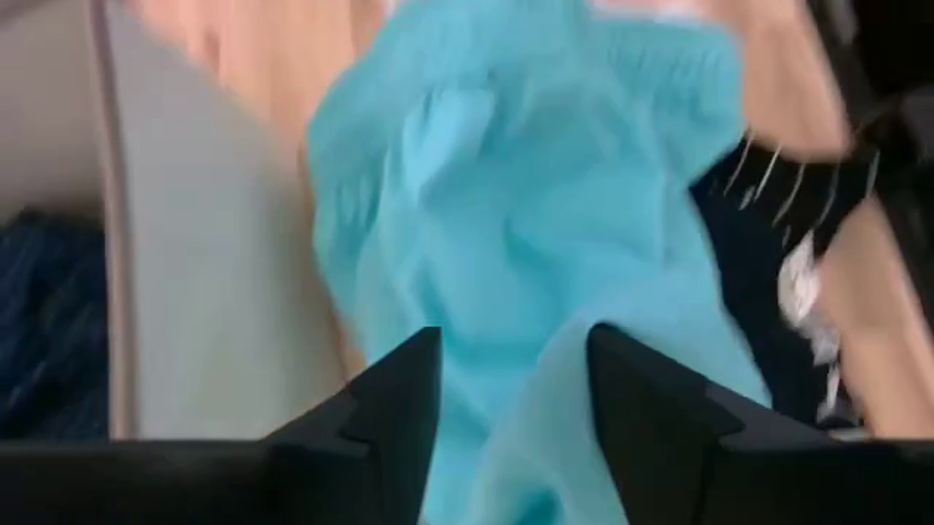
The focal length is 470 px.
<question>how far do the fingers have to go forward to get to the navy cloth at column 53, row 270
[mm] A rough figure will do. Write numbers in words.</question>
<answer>Two hundred twenty millimetres.</answer>
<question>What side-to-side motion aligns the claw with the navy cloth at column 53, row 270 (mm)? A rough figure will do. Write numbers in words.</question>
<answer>Left: three hundred thirteen millimetres.</answer>
